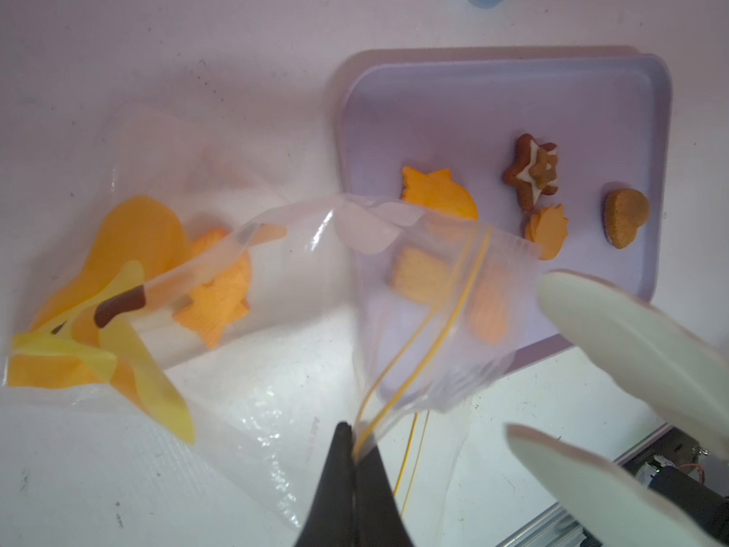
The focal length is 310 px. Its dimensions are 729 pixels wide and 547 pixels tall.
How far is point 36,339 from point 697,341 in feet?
0.89

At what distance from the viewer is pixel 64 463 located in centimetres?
16.2

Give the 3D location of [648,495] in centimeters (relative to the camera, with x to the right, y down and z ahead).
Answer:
(6.9, 5.1, 7.9)

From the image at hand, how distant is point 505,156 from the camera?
240 mm

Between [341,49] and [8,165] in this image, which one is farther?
[341,49]

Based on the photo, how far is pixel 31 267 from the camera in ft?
0.47

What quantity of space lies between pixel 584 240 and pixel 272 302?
0.28 metres

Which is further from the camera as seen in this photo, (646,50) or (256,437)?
(646,50)

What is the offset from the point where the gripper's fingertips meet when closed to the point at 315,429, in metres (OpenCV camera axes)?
(-0.031, 0.055, 0.123)

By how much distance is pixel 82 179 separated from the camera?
144 mm

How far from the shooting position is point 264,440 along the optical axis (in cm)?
20.6

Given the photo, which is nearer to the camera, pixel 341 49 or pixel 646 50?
pixel 341 49

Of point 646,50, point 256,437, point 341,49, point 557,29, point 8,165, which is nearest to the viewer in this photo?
point 8,165

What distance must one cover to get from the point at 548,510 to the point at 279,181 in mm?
418

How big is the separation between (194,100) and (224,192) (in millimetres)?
46

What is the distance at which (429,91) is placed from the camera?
0.676ft

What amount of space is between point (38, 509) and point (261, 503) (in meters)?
0.12

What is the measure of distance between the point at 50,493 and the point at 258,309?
14.5 cm

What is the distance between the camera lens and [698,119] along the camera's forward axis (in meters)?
0.32

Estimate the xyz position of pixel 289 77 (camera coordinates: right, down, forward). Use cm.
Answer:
(-4.4, -10.5, 17.2)

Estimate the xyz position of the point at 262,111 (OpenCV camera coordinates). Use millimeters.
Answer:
(-58, -86, 169)

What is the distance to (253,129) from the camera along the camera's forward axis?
0.17 metres

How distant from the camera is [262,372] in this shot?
19.6cm

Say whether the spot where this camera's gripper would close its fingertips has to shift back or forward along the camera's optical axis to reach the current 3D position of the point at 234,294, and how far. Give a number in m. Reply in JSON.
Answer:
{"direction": "forward", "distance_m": 0.079}

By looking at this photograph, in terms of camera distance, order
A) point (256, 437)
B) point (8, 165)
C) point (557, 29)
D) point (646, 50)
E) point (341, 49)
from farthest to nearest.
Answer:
1. point (646, 50)
2. point (557, 29)
3. point (256, 437)
4. point (341, 49)
5. point (8, 165)

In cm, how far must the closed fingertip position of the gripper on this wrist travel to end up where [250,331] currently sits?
11.5

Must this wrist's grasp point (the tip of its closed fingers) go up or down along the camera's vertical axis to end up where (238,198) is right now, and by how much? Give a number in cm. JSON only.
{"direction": "up", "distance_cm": 9.0}
